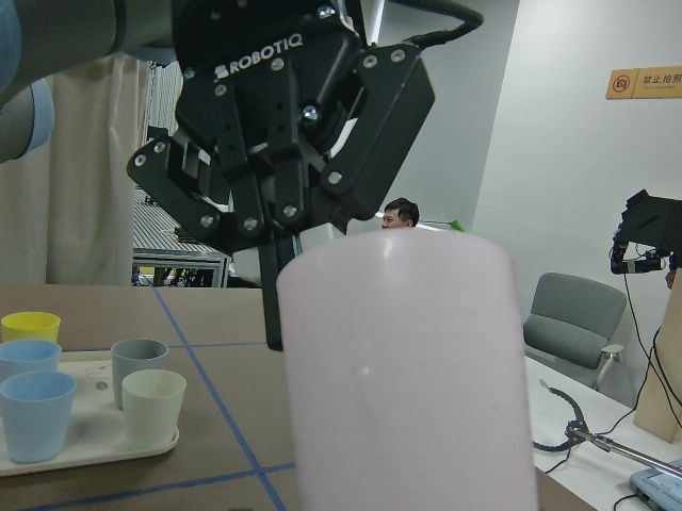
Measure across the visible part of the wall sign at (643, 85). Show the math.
True size: about 14.9 cm
Opposite edges: (643, 68), (644, 97)
Size in pixels = sqrt((644 - 643)^2 + (97 - 68)^2) = 29 px
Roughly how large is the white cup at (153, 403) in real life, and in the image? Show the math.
True size: about 9.8 cm
Opposite edges: (153, 369), (153, 448)
Size in pixels = 448 - 369 = 79 px
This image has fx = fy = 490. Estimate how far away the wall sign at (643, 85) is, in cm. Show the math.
Depth = focal length * true size / size in pixels = 490 * 14.9 / 29 = 251.8 cm
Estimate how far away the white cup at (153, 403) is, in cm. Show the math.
Depth = focal length * true size / size in pixels = 490 * 9.8 / 79 = 60.8 cm
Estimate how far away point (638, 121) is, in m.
2.498
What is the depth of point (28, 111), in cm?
31.8
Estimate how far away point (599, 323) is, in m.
2.485
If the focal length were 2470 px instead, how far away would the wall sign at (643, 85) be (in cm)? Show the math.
Depth = focal length * true size / size in pixels = 2470 * 14.9 / 29 = 1269.1 cm
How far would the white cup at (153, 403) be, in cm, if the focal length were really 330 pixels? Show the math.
Depth = focal length * true size / size in pixels = 330 * 9.8 / 79 = 40.9 cm
